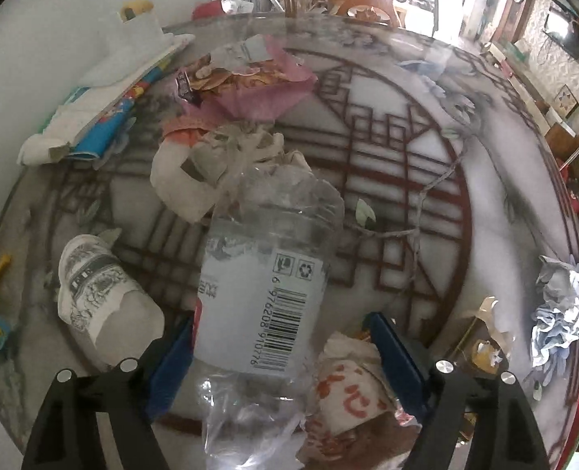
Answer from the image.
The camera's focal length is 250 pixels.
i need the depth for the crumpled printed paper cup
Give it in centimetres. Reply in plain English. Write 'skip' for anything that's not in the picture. About 10.2 centimetres from the camera.
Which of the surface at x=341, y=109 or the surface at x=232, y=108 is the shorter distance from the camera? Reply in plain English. I'd say the surface at x=232, y=108.
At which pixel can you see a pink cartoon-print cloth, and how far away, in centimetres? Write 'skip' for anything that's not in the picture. skip
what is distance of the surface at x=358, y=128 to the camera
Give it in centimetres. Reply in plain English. I'd say 20.1 centimetres.
